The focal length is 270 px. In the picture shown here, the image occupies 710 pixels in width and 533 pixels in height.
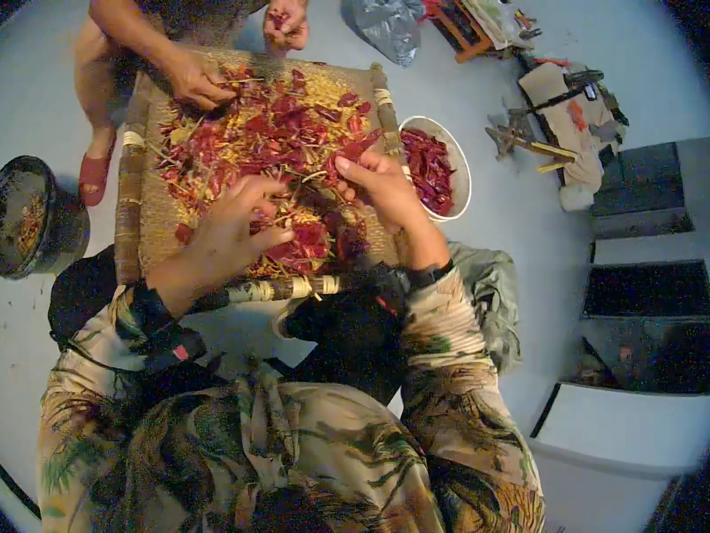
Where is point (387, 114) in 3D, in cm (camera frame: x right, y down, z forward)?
(8.3, -36.2, 58.2)

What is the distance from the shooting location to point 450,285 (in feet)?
1.059

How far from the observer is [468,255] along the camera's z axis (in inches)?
40.20

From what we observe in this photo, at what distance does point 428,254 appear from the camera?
320mm

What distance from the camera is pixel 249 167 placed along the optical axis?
432 mm

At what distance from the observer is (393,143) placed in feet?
1.871

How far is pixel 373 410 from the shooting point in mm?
250

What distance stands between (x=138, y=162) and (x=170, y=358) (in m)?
0.313

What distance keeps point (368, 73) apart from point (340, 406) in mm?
747

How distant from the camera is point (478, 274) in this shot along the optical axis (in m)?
0.953

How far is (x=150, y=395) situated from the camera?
192mm

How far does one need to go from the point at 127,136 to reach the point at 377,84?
59.2cm

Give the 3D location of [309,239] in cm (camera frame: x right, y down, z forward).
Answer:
(-8.1, -4.7, 48.2)

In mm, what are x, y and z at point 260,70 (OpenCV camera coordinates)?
(-202, -435, 463)

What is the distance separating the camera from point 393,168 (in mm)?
322
